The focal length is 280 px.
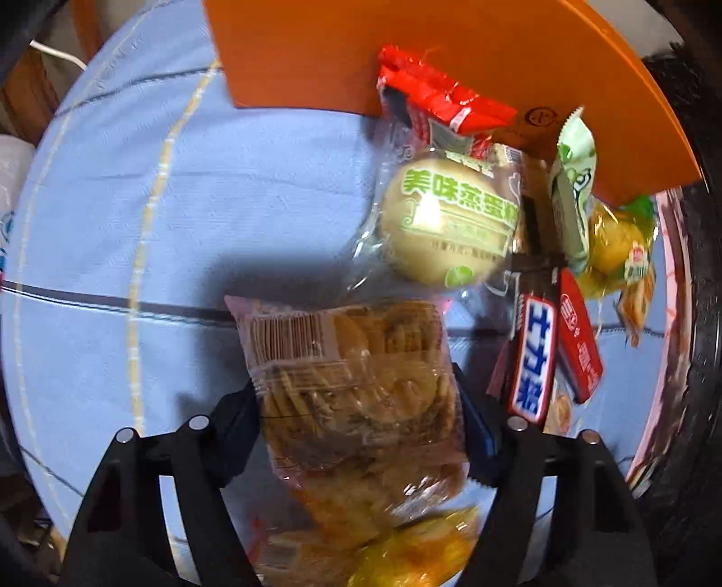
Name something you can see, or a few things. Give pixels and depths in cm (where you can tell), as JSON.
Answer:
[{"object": "red packet", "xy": [433, 95], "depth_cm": 8.4}, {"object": "red bar", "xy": [580, 334], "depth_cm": 12.4}, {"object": "clear biscuit packet", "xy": [357, 398]}, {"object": "orange box", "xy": [316, 54]}, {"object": "pale green packet", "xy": [573, 194]}, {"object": "yellow wrapper", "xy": [420, 551]}]

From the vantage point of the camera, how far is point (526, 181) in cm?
12.3

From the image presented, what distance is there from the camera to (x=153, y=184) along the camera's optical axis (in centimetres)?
10.9

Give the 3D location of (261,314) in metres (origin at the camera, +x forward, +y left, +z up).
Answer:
(0.092, 0.033, -0.006)

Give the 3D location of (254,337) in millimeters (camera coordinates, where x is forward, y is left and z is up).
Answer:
(89, 34, -13)

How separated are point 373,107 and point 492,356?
0.148 metres

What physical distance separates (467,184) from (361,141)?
0.216ft

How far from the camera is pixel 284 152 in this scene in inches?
4.75

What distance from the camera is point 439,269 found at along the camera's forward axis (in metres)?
0.100

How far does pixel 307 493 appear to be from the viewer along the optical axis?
0.081 m

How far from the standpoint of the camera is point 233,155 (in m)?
0.117

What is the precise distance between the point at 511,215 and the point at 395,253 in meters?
0.049

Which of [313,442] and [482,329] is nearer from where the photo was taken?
[313,442]

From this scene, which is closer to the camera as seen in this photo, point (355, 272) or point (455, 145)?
point (455, 145)

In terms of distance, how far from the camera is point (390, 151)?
0.422 ft

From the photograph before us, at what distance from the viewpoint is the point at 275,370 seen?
8.5 centimetres

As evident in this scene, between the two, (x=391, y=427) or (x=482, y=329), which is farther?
(x=482, y=329)

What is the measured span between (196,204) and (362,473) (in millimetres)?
135
